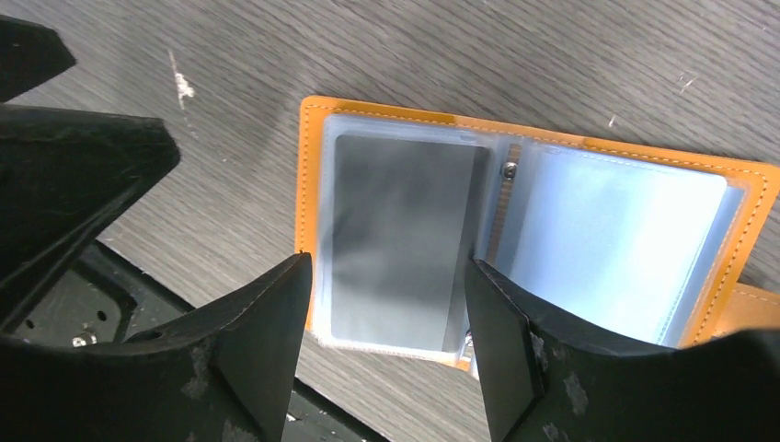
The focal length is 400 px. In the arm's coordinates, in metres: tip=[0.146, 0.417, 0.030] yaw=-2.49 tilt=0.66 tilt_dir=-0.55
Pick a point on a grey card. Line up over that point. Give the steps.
Grey card: pixel (400, 231)
Going straight down, the gripper lands at: (386, 263)
Error right in the picture: about 0.005 m
Error up in the picture: about 0.014 m
Picture right, in the arm's axes = (cos(yaw), sin(yaw)) = (cos(-2.49), sin(-2.49)) = (-0.795, -0.606)
Picture up, in the arm's axes = (-sin(yaw), cos(yaw)) = (0.606, -0.795)
Move = error right * picture right + error up * picture up = 0.005 * (-0.795, -0.606) + 0.014 * (0.606, -0.795) = (0.005, -0.014) m
Target = tip + move = (0.146, 0.417) + (0.005, -0.014) = (0.151, 0.403) m
Distance to move = sqrt(0.005^2 + (-0.014)^2) = 0.015 m
Lined up before moving (within 0.02 m)? 0.015 < 0.02, so yes
